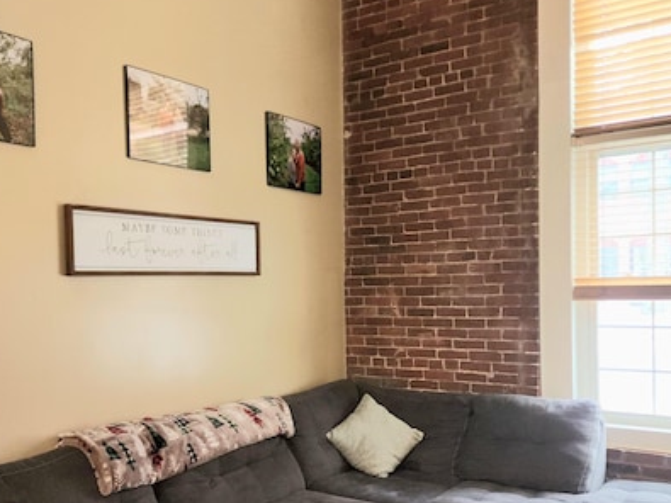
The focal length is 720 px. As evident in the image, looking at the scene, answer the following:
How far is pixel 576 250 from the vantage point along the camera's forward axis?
12.7 feet

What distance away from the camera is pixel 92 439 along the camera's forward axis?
274cm

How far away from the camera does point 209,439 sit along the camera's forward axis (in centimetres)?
310

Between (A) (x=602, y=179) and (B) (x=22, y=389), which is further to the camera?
(A) (x=602, y=179)

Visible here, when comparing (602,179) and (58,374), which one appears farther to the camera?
(602,179)

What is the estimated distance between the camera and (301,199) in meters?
4.31

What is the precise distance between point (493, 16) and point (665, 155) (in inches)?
49.0

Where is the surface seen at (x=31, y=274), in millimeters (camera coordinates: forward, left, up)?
(2783, 1189, -91)

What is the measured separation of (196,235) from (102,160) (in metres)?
0.62

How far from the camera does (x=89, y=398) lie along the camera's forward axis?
9.76 ft

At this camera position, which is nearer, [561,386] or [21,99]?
[21,99]

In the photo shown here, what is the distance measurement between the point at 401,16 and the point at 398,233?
1.33 meters

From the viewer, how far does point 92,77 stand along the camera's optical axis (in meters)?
3.06

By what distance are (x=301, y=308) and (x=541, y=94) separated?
5.95 feet

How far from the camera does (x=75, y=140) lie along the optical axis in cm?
298

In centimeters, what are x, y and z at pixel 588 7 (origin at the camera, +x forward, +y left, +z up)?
(393, -135, 130)

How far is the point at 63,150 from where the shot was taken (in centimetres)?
293

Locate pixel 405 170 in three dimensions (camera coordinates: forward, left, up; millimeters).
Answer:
(4472, -430, 494)

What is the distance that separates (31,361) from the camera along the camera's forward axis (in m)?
2.76

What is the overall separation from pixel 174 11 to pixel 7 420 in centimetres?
201

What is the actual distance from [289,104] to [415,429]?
2.00 meters
